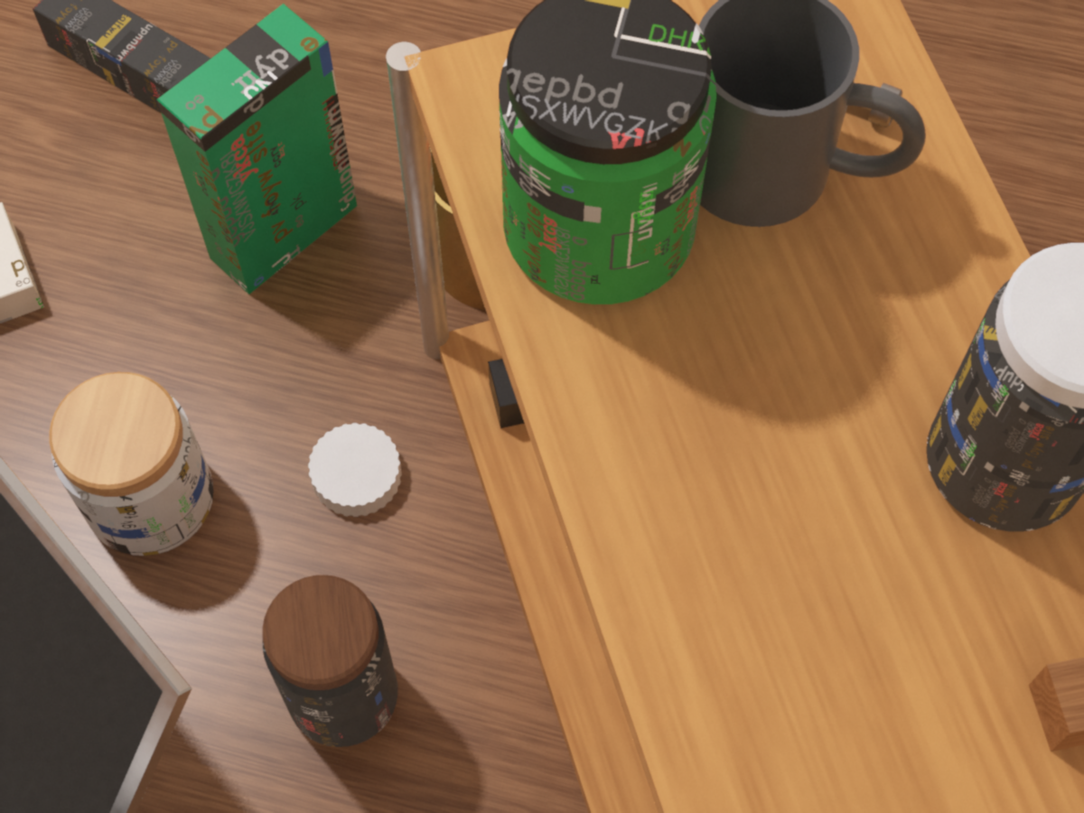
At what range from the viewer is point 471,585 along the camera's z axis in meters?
1.033

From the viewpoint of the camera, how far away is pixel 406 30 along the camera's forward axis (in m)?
1.213

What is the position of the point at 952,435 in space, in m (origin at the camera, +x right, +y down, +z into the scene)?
(0.165, 0.012, 0.692)

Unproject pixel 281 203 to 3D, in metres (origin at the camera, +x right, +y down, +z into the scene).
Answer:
(-0.163, -0.127, 1.073)

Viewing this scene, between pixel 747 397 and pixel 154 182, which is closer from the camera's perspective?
pixel 747 397

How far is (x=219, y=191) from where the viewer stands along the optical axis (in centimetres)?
101.0

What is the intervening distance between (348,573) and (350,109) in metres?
0.339

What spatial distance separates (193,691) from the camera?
1004 millimetres

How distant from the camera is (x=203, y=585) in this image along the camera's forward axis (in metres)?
1.032

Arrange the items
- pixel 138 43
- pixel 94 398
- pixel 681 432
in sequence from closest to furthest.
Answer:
pixel 681 432
pixel 94 398
pixel 138 43

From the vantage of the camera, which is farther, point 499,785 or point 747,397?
point 499,785

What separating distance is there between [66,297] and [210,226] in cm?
11.9

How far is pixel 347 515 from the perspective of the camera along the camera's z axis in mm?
1051

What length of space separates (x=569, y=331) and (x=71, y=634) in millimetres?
294

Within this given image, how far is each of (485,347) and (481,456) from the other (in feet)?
0.248

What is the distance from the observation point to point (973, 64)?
1.201 m

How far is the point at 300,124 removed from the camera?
1.027 m

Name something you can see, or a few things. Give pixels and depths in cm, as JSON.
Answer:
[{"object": "cap", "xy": [355, 470], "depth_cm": 104.7}, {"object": "mug", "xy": [789, 74], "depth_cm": 79.0}]
